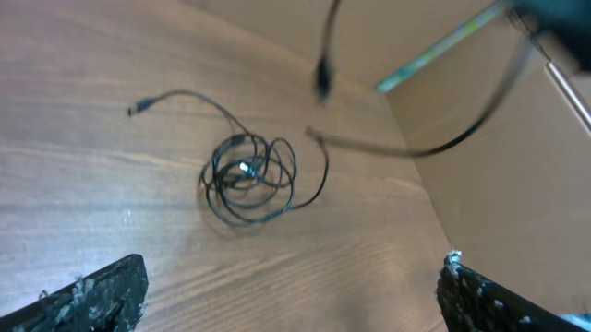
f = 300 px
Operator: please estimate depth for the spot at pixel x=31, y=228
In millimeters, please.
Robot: roughly 301 mm
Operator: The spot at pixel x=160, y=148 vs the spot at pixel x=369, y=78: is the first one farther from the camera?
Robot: no
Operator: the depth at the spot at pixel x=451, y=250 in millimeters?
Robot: roughly 929 mm
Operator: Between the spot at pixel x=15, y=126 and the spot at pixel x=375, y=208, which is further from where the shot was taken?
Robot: the spot at pixel x=375, y=208
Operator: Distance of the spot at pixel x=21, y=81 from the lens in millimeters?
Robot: roughly 354 mm
